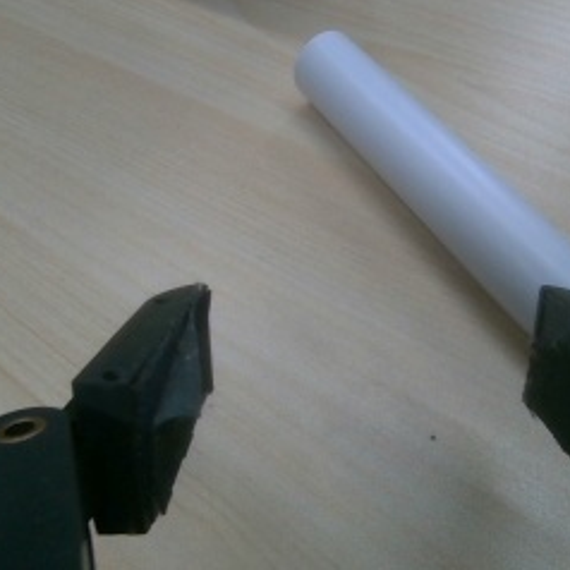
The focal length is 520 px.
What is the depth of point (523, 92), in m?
0.20
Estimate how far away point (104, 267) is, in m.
0.17
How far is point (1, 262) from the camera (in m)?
0.17
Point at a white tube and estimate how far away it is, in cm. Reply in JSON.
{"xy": [518, 255], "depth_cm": 13.9}
